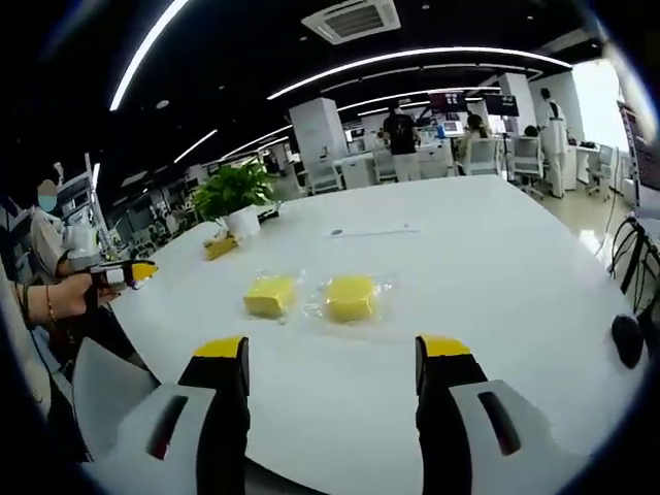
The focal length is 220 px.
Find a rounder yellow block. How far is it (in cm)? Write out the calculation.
Position in the image: (351, 297)
Edge pixels: (326, 299), (374, 299)
Span in the image = 374 - 326 = 48 px
Physical span: about 7.6 cm
Depth = focal length * physical span / span in the image = 220 * 7.6 / 48 = 34.8 cm
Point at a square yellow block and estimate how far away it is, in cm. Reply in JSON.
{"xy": [270, 296], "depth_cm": 37.6}
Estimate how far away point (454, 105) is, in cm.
240.4
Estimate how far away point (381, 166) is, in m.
3.06
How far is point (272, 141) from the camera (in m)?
5.67
